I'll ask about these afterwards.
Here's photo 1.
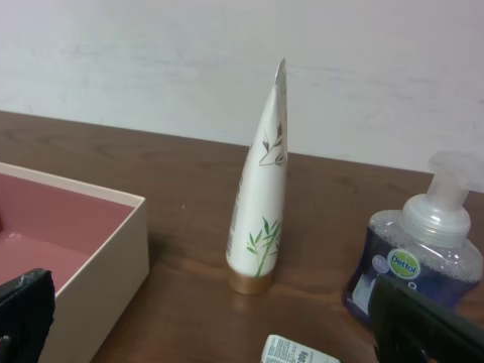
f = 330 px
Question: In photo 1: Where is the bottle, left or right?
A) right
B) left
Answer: A) right

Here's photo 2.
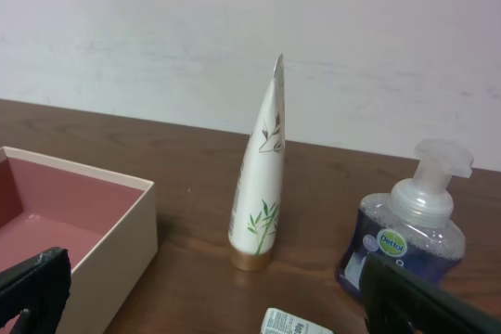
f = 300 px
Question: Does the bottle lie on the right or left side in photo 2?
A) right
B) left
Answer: A) right

